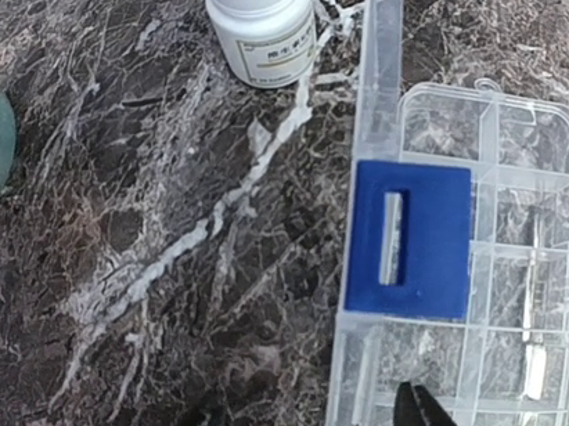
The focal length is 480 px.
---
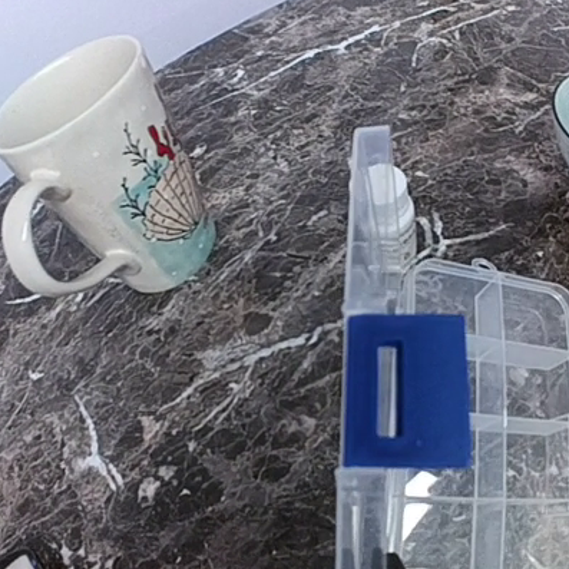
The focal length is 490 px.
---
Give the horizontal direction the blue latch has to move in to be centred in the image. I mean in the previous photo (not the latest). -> left
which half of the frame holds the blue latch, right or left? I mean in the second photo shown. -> right
